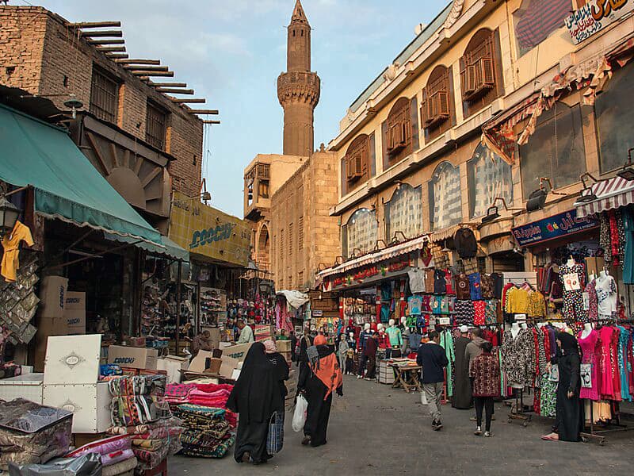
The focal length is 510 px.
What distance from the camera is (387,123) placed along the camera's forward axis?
2009 cm

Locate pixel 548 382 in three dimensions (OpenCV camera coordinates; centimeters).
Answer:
(365, 228, 807)

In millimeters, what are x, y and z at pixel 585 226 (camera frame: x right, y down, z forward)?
(5099, -218, 9734)

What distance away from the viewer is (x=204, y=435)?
6.53m

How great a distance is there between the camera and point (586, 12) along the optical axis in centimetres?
1020

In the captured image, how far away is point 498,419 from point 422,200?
9.09 metres

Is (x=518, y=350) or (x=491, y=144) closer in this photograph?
(x=518, y=350)

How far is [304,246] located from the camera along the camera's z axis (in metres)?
29.5

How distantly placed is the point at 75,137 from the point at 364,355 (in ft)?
34.8

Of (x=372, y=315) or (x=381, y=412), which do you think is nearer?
(x=381, y=412)

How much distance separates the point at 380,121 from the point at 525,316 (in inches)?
479

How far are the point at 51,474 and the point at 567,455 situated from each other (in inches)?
235

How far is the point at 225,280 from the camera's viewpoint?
59.9 ft

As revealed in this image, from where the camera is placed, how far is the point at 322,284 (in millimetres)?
24844

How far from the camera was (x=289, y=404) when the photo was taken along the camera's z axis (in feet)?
35.1

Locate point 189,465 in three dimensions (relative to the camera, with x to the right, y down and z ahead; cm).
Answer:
(-153, 273, 616)

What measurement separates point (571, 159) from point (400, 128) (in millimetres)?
8364

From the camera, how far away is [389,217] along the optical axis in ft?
65.0

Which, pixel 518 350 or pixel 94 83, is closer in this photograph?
pixel 518 350

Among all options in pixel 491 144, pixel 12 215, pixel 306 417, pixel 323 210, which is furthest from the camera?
pixel 323 210

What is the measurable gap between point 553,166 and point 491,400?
6.01 metres

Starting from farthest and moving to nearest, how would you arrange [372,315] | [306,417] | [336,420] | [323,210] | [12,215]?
[323,210], [372,315], [336,420], [306,417], [12,215]

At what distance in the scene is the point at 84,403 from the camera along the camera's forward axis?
16.2 feet
